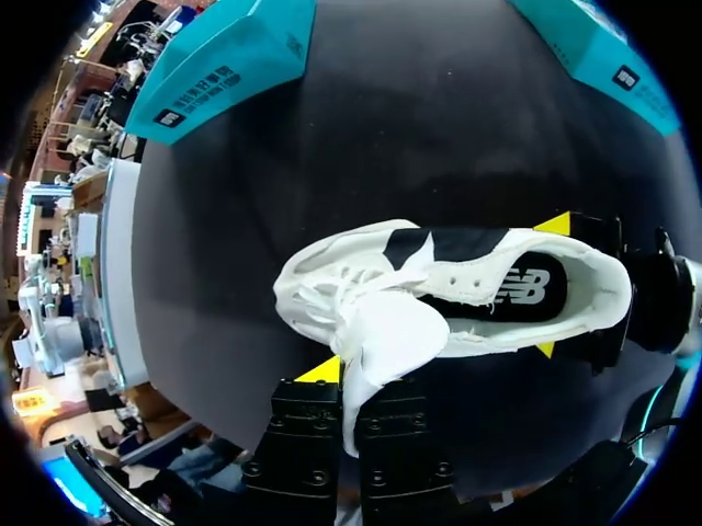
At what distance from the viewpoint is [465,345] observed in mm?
145

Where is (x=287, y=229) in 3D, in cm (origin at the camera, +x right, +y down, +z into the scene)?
(-7.1, -4.5, 26.1)

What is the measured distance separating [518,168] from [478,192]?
2.30 inches

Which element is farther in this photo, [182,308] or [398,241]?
[182,308]

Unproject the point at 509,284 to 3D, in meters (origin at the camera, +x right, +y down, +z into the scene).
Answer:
(0.128, 0.013, 0.154)

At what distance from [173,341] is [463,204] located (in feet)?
1.806

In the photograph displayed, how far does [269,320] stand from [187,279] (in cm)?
19.7

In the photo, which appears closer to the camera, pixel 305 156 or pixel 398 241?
pixel 398 241

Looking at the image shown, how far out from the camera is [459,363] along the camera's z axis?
20.7 cm

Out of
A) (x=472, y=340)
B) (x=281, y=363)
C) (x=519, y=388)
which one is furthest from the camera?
(x=281, y=363)

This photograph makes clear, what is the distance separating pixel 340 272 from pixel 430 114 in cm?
20.0

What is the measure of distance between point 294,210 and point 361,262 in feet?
0.444

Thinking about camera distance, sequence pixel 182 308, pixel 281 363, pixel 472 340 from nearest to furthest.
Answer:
pixel 472 340 → pixel 281 363 → pixel 182 308

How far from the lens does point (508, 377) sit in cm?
18.9

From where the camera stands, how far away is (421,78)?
0.654 ft

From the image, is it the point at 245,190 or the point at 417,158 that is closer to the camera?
the point at 417,158

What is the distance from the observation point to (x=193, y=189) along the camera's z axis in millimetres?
323

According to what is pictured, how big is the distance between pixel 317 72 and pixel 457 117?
0.668 feet

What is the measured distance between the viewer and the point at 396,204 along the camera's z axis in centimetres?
22.2

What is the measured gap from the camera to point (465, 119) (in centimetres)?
19.0

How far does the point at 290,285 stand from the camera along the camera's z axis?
0.662ft

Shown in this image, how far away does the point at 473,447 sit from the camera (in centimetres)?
19.7

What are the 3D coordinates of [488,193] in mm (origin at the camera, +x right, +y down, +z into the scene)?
(138, -74, 191)
